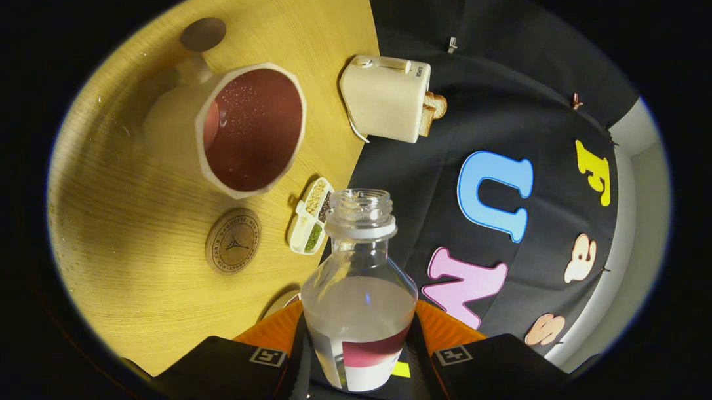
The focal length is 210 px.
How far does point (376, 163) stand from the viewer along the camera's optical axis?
0.679 meters

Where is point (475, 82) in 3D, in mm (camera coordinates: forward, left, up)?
(671, -498, 584)

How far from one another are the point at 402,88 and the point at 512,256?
26.12 inches

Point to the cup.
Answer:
(253, 129)

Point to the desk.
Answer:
(134,279)

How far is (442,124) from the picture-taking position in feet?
2.195

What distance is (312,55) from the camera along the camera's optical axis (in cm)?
25.2

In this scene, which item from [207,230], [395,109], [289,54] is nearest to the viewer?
[207,230]

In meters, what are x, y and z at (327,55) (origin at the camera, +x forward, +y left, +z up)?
(0.287, 0.051, 0.286)

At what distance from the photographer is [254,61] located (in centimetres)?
16.5

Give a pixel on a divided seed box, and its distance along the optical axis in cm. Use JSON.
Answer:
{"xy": [311, 216], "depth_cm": 36.8}

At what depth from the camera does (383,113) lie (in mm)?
391

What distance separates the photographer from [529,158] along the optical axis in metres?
0.597

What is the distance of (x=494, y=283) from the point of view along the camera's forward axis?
55.0cm

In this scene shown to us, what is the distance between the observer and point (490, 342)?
6.0 cm

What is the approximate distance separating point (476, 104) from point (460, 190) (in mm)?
418

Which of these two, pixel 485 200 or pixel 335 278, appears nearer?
pixel 335 278

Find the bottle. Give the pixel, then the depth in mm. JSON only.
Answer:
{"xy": [358, 292], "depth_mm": 91}

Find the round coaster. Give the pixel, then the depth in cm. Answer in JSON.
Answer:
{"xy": [233, 241], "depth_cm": 21.4}

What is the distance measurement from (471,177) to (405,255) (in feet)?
1.173

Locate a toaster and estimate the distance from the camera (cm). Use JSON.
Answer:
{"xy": [385, 98], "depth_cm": 34.3}

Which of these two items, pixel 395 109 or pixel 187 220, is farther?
pixel 395 109

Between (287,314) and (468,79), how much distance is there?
1.019 m
